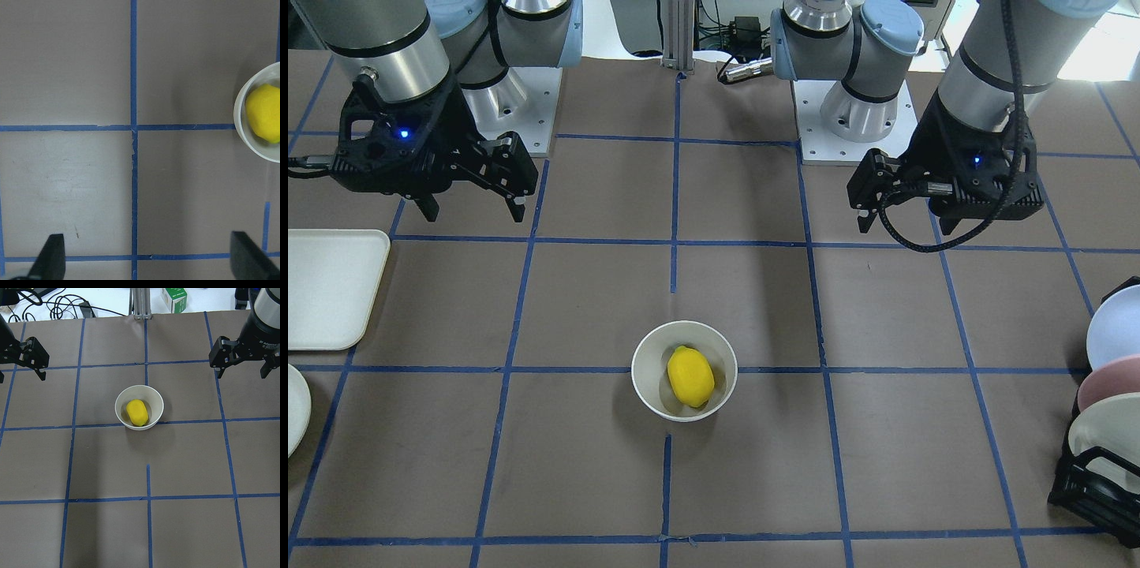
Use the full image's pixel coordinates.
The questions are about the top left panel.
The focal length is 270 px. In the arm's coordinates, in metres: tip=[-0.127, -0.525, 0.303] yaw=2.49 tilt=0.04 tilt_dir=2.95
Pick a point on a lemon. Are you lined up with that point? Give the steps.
Lemon: pixel (269, 113)
Going straight down, the gripper lands at: (127, 157)
Error right in the image ≈ 0.214 m
Error up in the image ≈ 0.069 m
Image right, in the arm's axes = (cos(yaw), sin(yaw)) = (cos(2.49), sin(2.49)) = (-0.795, 0.606)
Image up, in the arm's axes = (-sin(yaw), cos(yaw)) = (-0.606, -0.795)
Move = error right × image right + error up × image up = 0.214 × (-0.795, 0.606) + 0.069 × (-0.606, -0.795) = (-0.212, 0.075) m
Target = tip + move = (-0.127, -0.525) + (-0.212, 0.075) = (-0.339, -0.450) m
Distance to move = √((-0.212)² + 0.075²) = 0.225 m
Lined up (within 0.02 m)? 0.225 ≥ 0.02, so no
